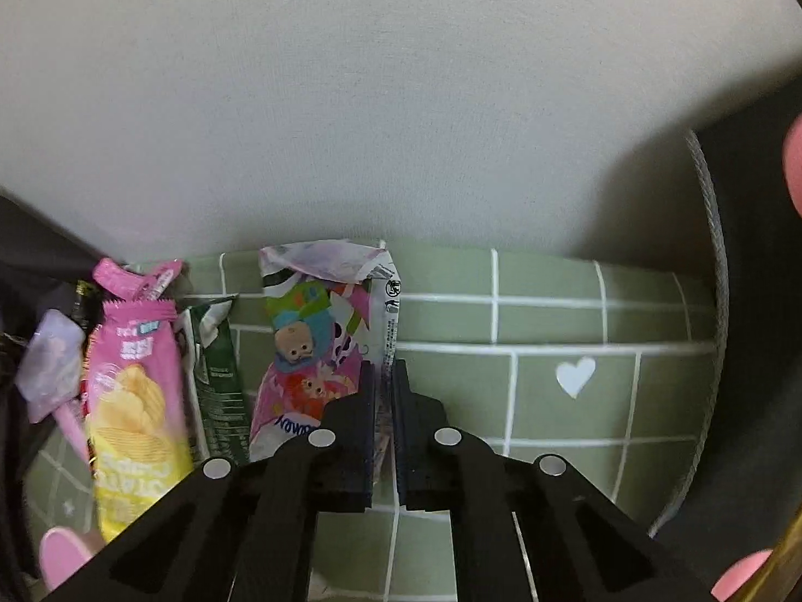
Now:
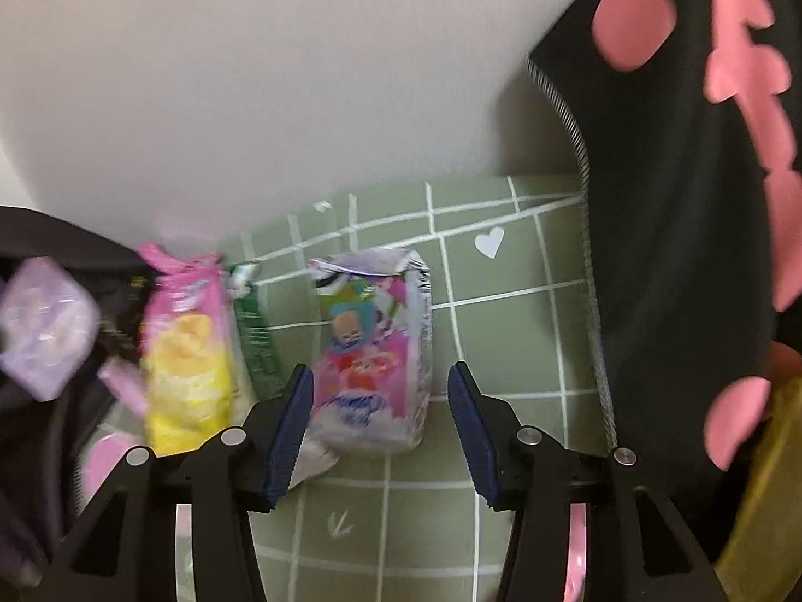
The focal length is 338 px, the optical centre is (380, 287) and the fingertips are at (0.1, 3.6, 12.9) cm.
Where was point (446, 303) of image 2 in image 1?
[500, 439]
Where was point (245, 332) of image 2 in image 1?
[209, 402]
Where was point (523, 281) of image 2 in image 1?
[602, 430]
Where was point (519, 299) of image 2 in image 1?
[589, 450]
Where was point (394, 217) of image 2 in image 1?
[443, 296]
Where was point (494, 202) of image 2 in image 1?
[578, 301]
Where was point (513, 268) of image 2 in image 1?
[595, 414]
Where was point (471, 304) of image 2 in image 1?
[530, 447]
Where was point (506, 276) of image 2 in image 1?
[585, 422]
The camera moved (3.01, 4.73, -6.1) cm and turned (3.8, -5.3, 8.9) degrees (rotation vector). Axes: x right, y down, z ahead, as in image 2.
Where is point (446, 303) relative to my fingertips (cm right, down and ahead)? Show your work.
Match in image 1: (500, 439)
Lens distortion: too large to triangulate
Depth by eye ≈ 16.5 cm
Right of the camera = (x − centre x) × depth / focal length = (446 − 380) × 16.5 / 338 = 3.2 cm
Down from the camera = (y − centre y) × depth / focal length = (303 − 287) × 16.5 / 338 = 0.8 cm
Offset = (right, down, depth) − fingertips = (3.2, 0.8, 16.5) − (0.1, 3.6, 12.9) = (3.1, -2.8, 3.6) cm
Between the fingers? no
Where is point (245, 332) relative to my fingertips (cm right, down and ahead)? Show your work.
Match in image 1: (209, 402)
Lens distortion: too large to triangulate
Depth by eye ≈ 18.8 cm
Right of the camera ≈ -8.0 cm
Down from the camera ≈ 2.7 cm
Offset = (right, down, depth) − fingertips = (-8.0, 2.7, 18.8) − (0.1, 3.6, 12.9) = (-8.1, -0.9, 5.9) cm
Between the fingers? no
